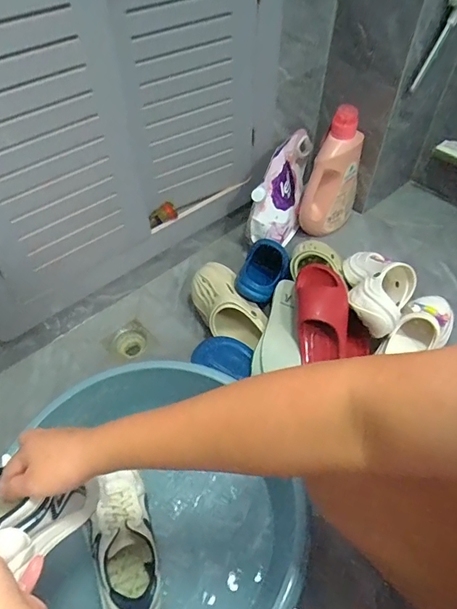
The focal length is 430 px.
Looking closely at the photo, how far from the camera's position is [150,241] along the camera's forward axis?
3.367ft

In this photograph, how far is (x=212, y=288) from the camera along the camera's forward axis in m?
0.957

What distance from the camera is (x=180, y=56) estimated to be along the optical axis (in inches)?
40.43

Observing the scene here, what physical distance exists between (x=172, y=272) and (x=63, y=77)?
1.725 ft

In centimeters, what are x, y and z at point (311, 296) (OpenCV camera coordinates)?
(16.9, -1.7, 86.6)

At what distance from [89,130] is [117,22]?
173 millimetres

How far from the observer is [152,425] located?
1.180 ft

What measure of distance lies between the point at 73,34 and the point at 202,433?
635mm

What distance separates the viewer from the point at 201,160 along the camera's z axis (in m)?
1.106

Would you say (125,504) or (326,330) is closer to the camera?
(125,504)

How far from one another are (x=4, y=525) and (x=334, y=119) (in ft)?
3.284

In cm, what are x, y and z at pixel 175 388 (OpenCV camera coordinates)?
(-9.4, 14.8, 74.9)

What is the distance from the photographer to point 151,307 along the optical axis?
106.3cm

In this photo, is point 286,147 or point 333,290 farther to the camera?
point 286,147

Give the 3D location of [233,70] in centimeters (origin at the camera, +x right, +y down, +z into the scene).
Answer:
(1.0, -49.3, 89.9)

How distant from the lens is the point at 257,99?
3.077 ft

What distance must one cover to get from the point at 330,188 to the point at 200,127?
0.363m

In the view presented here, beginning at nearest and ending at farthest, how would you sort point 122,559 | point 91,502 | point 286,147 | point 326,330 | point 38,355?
point 91,502 < point 122,559 < point 326,330 < point 38,355 < point 286,147

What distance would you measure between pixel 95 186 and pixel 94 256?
0.171m

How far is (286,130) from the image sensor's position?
115.1cm

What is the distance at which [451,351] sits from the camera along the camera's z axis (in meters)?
0.282

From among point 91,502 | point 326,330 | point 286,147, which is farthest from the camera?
point 286,147

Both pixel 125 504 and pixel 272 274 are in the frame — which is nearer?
pixel 125 504
